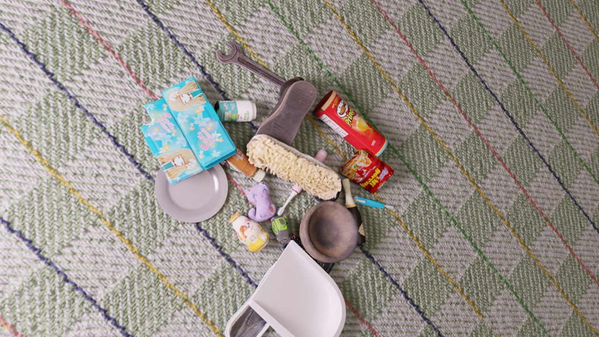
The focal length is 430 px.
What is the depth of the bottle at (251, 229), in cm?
108.8
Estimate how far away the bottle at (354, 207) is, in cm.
120.3
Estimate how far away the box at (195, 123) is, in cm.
104.3
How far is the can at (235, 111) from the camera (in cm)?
111.3
